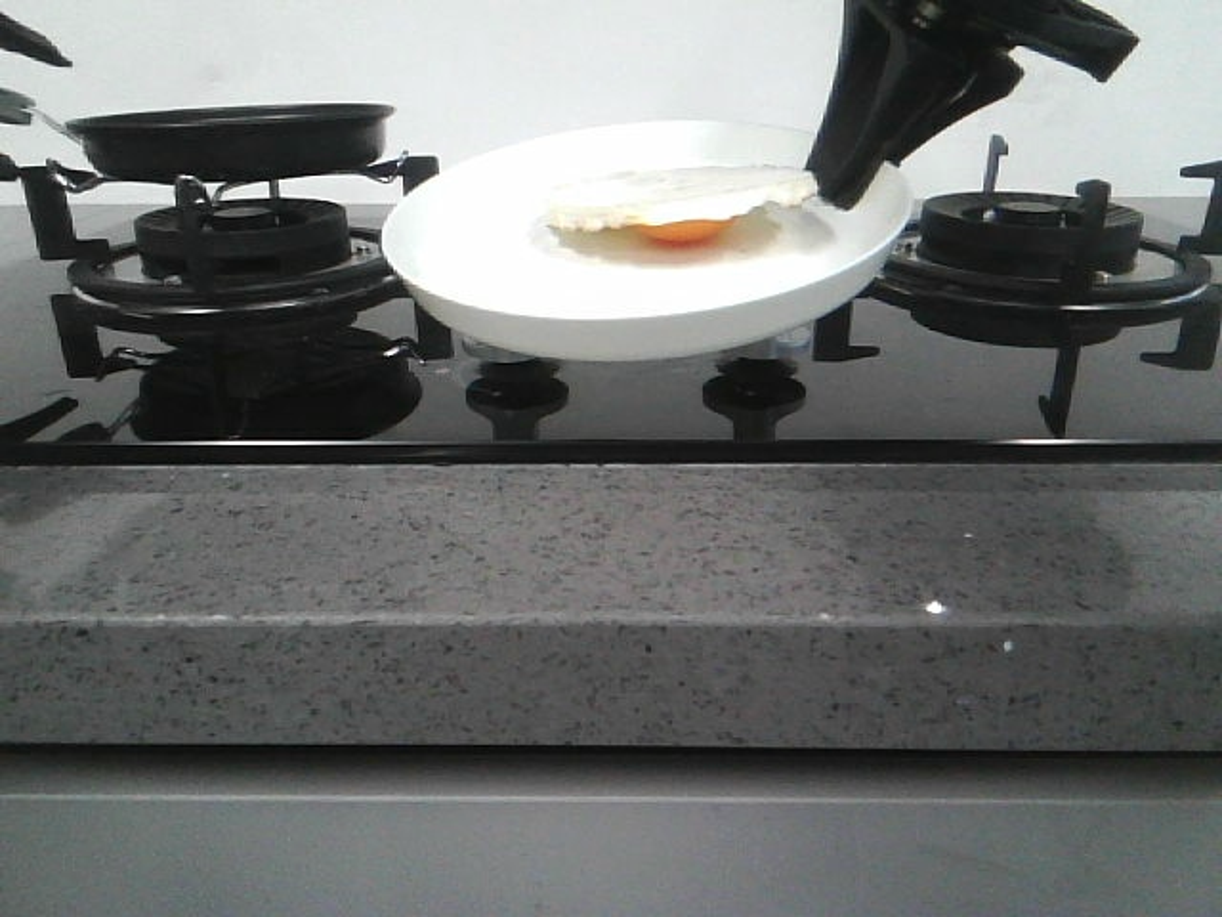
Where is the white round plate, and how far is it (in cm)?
(468, 226), 37.8 cm
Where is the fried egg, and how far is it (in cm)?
(673, 205), 30.3 cm
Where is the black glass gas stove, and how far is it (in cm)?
(216, 323), 44.9 cm
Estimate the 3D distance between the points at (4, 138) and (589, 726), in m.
0.808
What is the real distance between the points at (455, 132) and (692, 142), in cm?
41.8
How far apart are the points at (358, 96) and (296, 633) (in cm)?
63.7
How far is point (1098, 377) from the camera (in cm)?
83.2
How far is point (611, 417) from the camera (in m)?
0.860
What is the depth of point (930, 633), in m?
0.231
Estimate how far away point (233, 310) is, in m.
0.456
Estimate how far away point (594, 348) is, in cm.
26.9
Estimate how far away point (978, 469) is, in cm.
30.7
